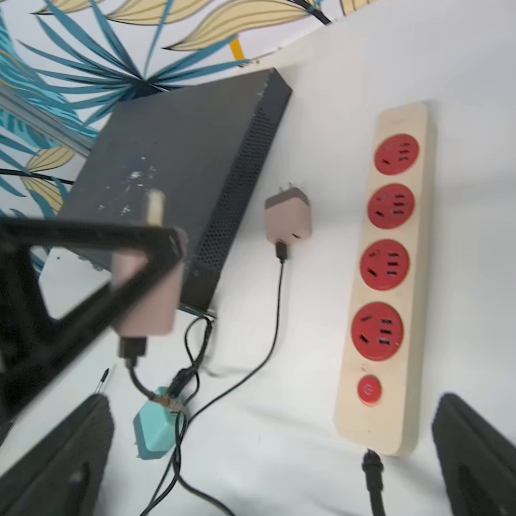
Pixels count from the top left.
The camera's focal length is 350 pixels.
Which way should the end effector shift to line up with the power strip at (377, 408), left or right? Easy: right.
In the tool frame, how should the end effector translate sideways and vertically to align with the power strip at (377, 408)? It's 0.067 meters to the right and 0.115 meters down in the gripper's frame.
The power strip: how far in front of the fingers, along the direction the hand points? About 0.085 meters, forward only.
